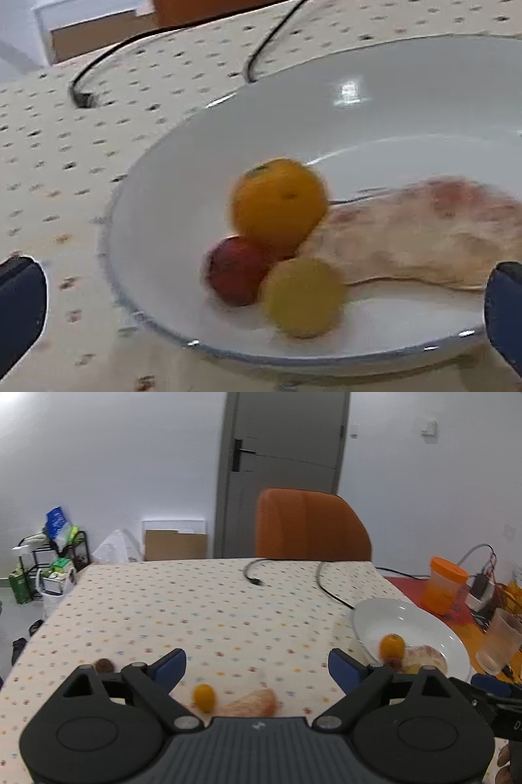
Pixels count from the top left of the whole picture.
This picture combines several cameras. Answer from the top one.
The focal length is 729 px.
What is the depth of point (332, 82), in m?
0.35
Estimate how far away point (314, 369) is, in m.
0.19
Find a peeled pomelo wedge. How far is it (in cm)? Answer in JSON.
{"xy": [436, 237], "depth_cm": 23.8}
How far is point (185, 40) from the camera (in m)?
0.57
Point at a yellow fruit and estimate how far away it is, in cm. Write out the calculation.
Position in the image: (305, 295)
Edge pixels: (259, 298), (346, 298)
Size in pixels = 346 - 259 = 87 px
Actual size: about 2.8 cm
Distance = focal length * actual size / size in pixels = 729 * 2.8 / 87 = 23.5 cm
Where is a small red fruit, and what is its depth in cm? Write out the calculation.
Position in the image: (237, 270)
Edge pixels: (224, 303), (244, 241)
Size in pixels = sqrt((244 - 224)^2 + (303 - 241)^2) = 65 px
Actual size: about 2.3 cm
Distance = focal length * actual size / size in pixels = 729 * 2.3 / 65 = 25.8 cm
